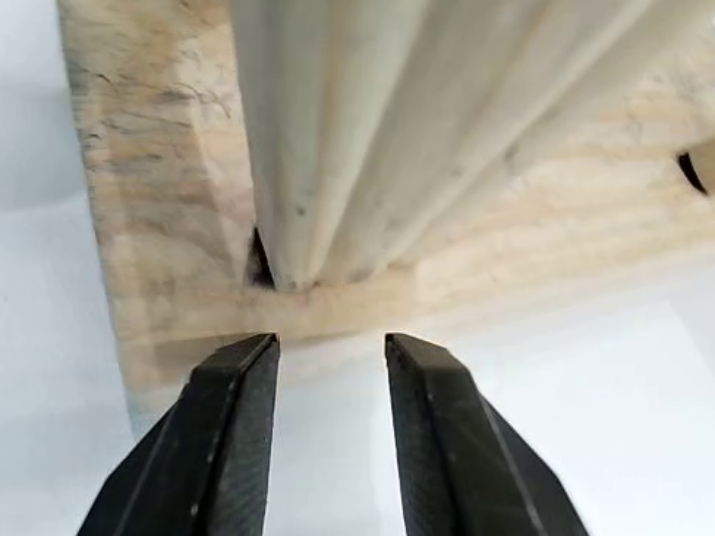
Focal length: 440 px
Query: between pixel (639, 218) and pixel (166, 347) which is further from camera
Result: pixel (639, 218)
Query: Judging by depth only, is pixel (153, 110) nearer to the viewer than pixel (482, 423)?
Result: Nope.
Query: I'm wondering how far pixel (153, 110) is from pixel (482, 423). In cm, please.
Result: 10.8
Query: Would pixel (459, 318) be more than 28 cm from the camera in this shot?
Result: Nope.
Query: What's the depth to pixel (312, 355) (cm)?
Result: 10.0
Query: distance camera pixel (621, 199)
In cm, please.
Result: 14.4
